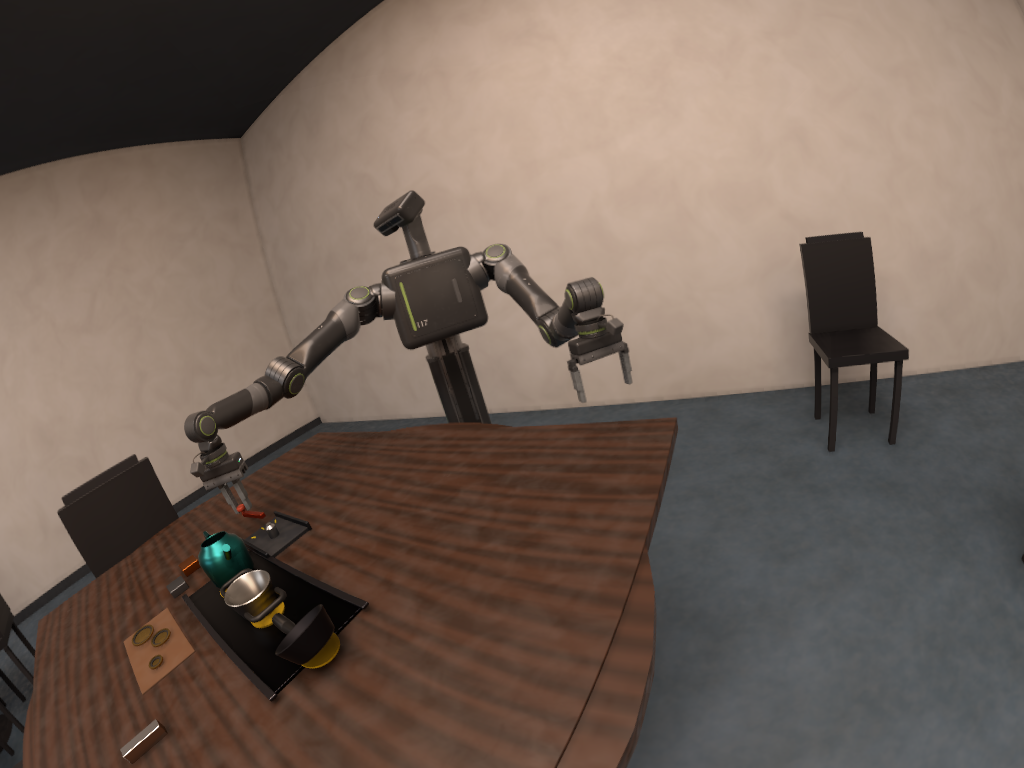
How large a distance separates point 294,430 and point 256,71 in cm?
414.9

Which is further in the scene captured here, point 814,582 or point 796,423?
point 796,423

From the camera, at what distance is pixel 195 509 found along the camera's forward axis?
1.038 meters

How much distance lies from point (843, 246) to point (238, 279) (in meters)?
5.499

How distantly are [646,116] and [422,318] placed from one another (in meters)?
2.052

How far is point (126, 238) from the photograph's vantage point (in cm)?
267.1

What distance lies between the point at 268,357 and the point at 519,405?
124.32 inches

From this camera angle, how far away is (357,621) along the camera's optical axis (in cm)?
48.7

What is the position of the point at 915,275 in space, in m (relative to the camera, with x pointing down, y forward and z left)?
(-0.688, 1.605, -2.559)

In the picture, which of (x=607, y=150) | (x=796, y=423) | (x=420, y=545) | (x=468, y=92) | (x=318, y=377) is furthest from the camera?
(x=318, y=377)

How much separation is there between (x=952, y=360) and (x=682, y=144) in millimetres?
2406

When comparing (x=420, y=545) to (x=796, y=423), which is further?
(x=796, y=423)

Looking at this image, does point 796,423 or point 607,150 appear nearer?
point 796,423

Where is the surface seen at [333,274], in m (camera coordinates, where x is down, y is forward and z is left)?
(-1.121, 3.793, 1.827)

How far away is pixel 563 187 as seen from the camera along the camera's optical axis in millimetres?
2518

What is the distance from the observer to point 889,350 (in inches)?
49.89

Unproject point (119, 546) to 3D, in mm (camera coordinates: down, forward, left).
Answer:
(547, 832, 1320)

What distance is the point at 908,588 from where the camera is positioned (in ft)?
2.439

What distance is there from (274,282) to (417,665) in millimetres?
5097

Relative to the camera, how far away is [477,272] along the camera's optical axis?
123.6 cm

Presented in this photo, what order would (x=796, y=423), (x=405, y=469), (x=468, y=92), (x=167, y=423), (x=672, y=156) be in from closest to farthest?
(x=405, y=469)
(x=796, y=423)
(x=672, y=156)
(x=468, y=92)
(x=167, y=423)

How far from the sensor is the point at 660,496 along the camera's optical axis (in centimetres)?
61.8

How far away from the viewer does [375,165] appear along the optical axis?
121.68 inches
